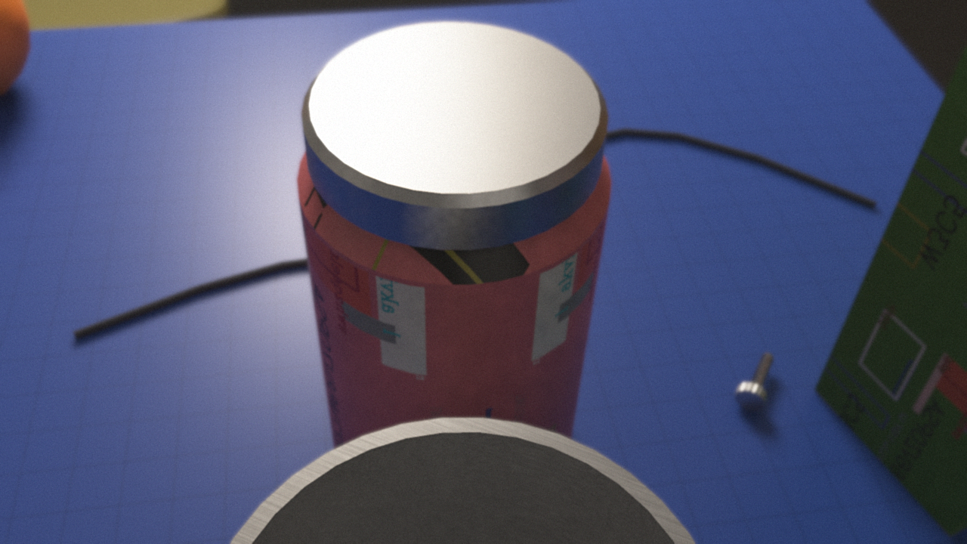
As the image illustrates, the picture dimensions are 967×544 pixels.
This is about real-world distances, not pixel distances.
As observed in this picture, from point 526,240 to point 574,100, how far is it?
0.03 meters

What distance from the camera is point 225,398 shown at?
301 mm

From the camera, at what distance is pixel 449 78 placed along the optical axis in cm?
20.9

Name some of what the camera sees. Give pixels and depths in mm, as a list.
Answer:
- jar (452,227): 186 mm

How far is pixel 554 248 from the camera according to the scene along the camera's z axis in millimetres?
199

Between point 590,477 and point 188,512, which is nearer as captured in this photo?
point 590,477

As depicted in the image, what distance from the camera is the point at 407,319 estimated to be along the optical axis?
0.664 ft

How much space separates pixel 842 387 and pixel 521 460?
16.8 cm

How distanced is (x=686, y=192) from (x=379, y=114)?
20.5 centimetres

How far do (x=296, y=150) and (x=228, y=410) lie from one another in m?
0.13

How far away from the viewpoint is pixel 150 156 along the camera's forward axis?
38.4 cm

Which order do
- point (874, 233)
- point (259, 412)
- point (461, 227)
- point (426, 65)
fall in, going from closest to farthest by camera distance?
point (461, 227) → point (426, 65) → point (259, 412) → point (874, 233)

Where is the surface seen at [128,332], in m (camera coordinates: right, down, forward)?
(-0.118, 0.020, 0.319)

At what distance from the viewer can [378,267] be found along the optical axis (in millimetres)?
195

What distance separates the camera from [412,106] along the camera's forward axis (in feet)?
0.66

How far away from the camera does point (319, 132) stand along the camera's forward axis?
0.19m

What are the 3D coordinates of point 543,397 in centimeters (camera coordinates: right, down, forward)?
(1.4, 3.0, 23.2)

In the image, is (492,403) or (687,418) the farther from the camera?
(687,418)
